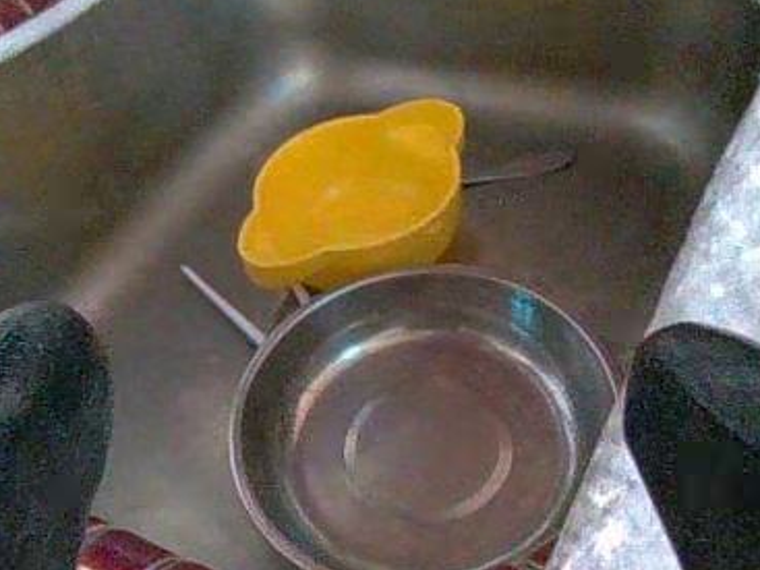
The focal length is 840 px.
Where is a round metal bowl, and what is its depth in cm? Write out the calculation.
Position in the image: (417, 423)
Opposite edges: (238, 489), (605, 360)
Size in pixels = sqrt((605 - 238)**2 + (489 - 360)**2) = 389 px
Real size ~ 15.6 cm
Distance = focal length * real size / size in pixels = 840 * 15.6 / 389 = 33.7 cm
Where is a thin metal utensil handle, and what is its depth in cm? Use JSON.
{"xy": [203, 289], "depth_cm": 43.4}
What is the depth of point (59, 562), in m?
0.084
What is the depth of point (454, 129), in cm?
42.4
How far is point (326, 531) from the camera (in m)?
0.339
